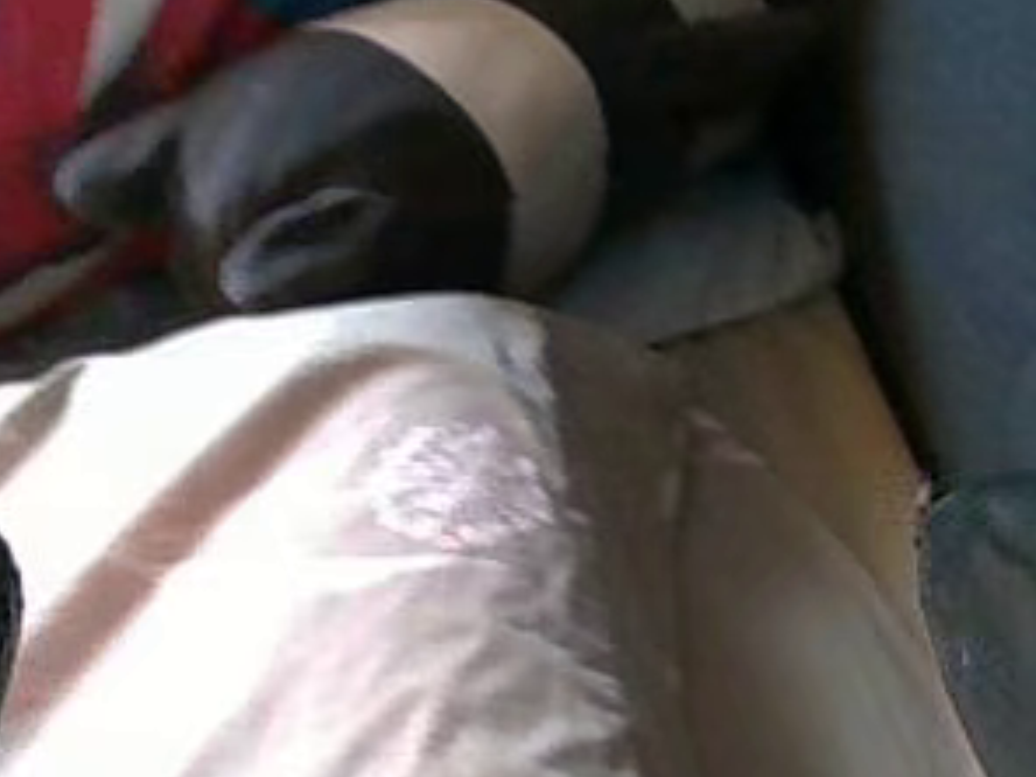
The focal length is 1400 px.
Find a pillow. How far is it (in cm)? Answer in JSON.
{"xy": [432, 141], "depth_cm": 54.0}
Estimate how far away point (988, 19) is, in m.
0.439
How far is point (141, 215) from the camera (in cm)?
58.2
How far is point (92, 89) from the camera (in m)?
0.599
